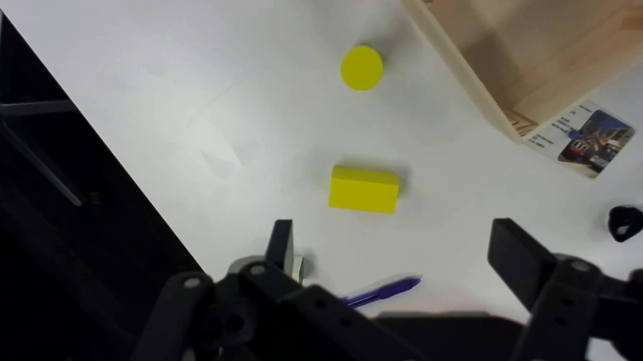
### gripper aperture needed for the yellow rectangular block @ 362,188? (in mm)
~36 millimetres

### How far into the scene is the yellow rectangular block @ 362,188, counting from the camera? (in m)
~0.319 metres

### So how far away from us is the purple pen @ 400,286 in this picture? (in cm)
~38.3 centimetres

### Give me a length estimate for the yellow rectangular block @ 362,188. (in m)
~0.059 metres

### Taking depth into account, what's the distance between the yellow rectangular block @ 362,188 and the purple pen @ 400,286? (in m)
~0.129 metres

